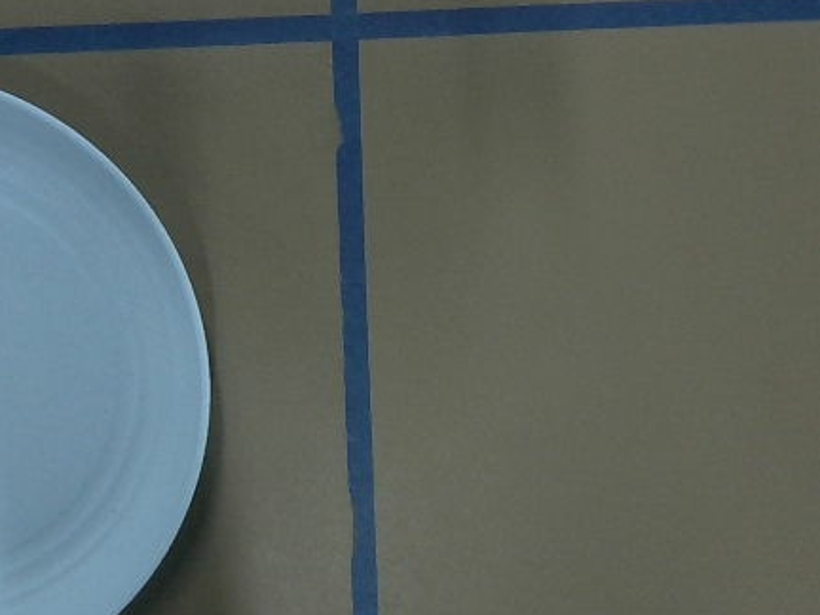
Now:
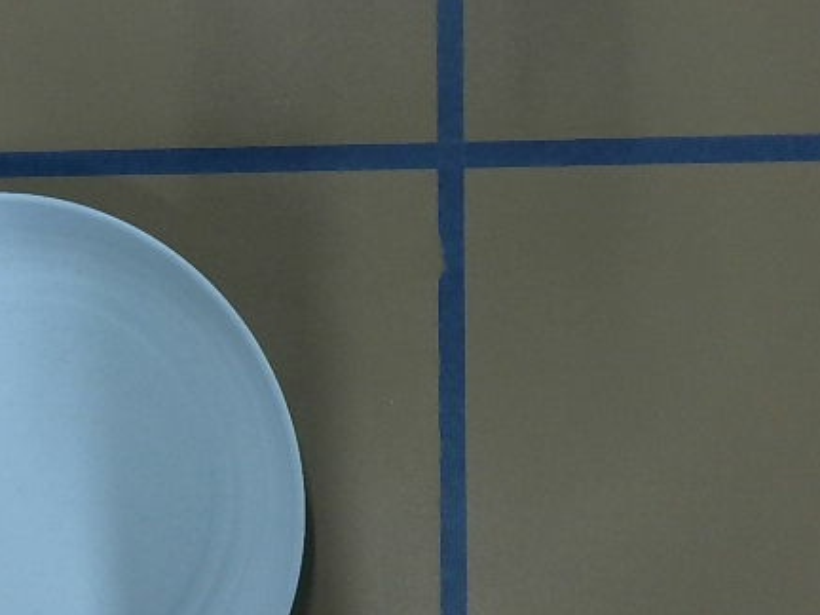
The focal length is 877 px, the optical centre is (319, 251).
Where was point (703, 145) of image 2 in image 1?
[588, 12]
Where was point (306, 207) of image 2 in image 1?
[201, 83]
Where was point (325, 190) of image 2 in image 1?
[220, 65]
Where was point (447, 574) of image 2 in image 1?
[352, 438]
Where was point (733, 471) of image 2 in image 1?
[619, 326]
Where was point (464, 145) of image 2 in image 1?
[357, 16]
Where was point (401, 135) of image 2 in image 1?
[295, 7]
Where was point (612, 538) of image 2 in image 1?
[507, 394]
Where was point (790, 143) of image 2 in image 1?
[669, 8]
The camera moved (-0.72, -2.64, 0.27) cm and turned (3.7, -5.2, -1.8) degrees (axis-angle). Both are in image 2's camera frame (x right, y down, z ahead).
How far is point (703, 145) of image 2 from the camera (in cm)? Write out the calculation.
In image 1: (588, 12)
Lens distortion: small
Without the rotation = (588, 12) rotated by (-3.7, 5.2, 1.8) degrees = (680, 75)
Shift in y = 75 - 145 = -70 px
Pixels from centre = 75 - 251 = -176 px
Depth = (focal length * move down - pixels from centre * move ahead) / shift = (877 * (-2.64) - (-176) * 0.27) / (-70) = (-2315.28 - (-47.52)) / (-70) = -2267.76 / (-70) = 32.4 cm
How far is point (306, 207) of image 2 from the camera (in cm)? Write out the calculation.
In image 1: (201, 83)
Lens distortion: small
Without the rotation = (201, 83) rotated by (-3.7, 5.2, 1.8) degrees = (286, 140)
Shift in y = 140 - 207 = -67 px
Pixels from centre = 140 - 251 = -111 px
Depth = (focal length * move down - pixels from centre * move ahead) / shift = (877 * (-2.64) - (-111) * 0.27) / (-67) = (-2315.28 - (-29.97)) / (-67) = -2285.31 / (-67) = 34.1 cm
